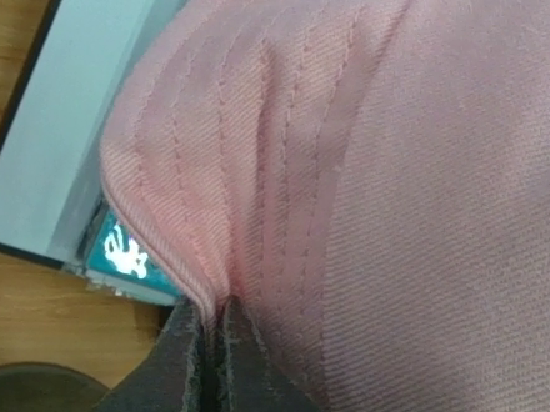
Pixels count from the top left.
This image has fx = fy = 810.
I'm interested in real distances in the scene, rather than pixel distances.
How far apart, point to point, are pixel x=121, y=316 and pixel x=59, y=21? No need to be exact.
around 7 inches

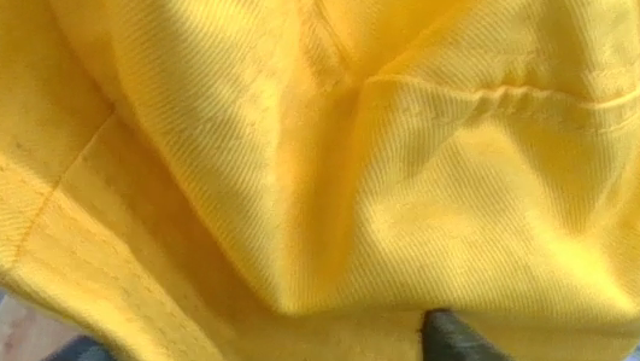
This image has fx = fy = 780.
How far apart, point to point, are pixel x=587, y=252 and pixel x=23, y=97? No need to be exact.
around 4 inches

